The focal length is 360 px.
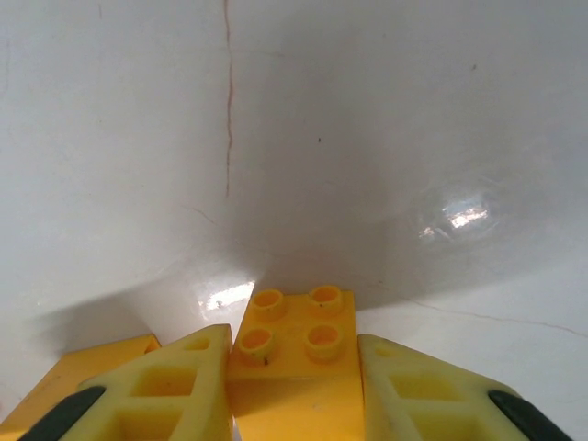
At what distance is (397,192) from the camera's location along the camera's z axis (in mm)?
91

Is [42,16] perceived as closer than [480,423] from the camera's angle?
No

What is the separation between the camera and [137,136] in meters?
0.092

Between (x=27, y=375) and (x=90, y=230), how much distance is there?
7.5 cm

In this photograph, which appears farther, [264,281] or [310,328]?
[264,281]

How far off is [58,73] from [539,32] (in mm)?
109

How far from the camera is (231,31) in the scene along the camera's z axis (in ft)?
0.262

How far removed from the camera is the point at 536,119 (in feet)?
0.265

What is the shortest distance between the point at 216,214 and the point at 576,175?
0.295 feet

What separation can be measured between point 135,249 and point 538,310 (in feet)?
0.385

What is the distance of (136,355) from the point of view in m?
0.112

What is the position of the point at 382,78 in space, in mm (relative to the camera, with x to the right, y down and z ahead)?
(20, -32, 81)

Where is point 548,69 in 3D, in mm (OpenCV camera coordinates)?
(55, -32, 77)

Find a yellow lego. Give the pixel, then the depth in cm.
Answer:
(292, 323), 9.4 cm

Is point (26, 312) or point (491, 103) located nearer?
point (491, 103)

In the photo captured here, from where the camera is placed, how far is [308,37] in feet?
0.259

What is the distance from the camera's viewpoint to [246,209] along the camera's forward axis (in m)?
0.097

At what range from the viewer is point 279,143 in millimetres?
89
